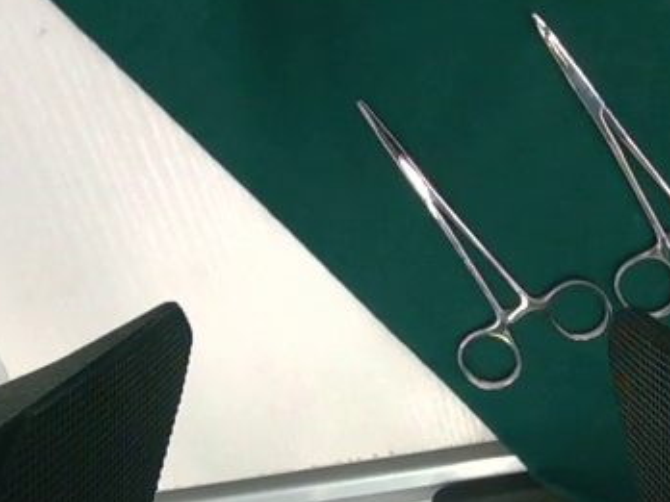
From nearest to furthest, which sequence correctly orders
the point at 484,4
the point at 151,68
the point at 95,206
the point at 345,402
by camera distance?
the point at 484,4, the point at 151,68, the point at 95,206, the point at 345,402

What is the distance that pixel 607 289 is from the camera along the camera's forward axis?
0.276m

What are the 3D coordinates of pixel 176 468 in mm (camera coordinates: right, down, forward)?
(-69, 95, 341)

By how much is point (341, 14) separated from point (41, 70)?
0.350 ft

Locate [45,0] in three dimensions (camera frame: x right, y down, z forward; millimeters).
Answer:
(-96, -83, 255)

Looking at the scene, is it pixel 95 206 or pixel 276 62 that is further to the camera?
pixel 95 206

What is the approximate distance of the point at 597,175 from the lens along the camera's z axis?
257mm

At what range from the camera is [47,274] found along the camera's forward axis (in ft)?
0.998

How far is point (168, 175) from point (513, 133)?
0.125 meters

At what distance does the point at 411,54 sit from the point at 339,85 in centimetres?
2.6

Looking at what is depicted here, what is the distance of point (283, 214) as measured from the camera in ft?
0.915

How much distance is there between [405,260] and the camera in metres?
0.281

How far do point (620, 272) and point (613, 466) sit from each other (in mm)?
94

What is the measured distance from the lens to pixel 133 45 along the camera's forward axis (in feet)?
0.843

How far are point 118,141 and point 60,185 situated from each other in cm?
3.0

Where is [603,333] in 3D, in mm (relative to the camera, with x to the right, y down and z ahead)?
(104, 32, 283)

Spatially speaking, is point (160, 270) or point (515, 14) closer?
point (515, 14)

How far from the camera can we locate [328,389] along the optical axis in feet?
1.026

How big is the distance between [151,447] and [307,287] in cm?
16.2

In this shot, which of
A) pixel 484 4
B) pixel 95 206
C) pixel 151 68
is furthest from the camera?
pixel 95 206

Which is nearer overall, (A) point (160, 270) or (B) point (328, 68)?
(B) point (328, 68)

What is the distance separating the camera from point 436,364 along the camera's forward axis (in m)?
0.299

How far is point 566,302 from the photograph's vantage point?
0.280m
